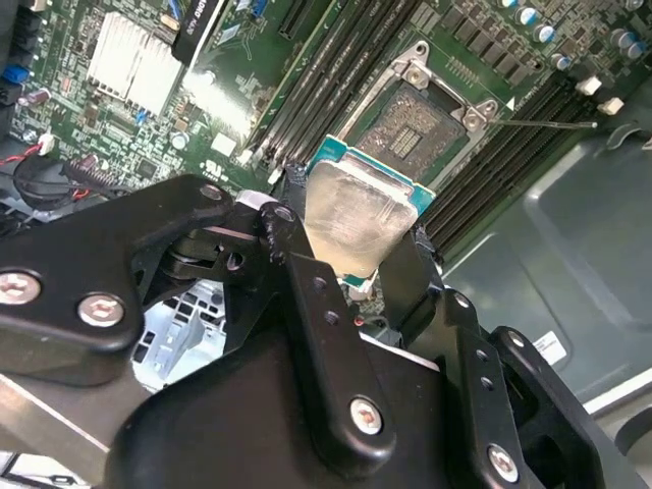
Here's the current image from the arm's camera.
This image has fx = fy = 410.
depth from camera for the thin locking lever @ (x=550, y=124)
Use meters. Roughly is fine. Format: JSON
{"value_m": 0.25}
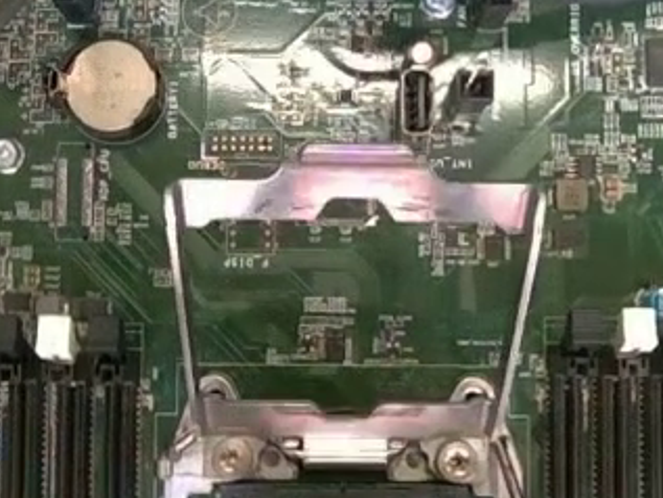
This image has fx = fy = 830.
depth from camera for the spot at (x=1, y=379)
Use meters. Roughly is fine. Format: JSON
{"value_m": 0.17}
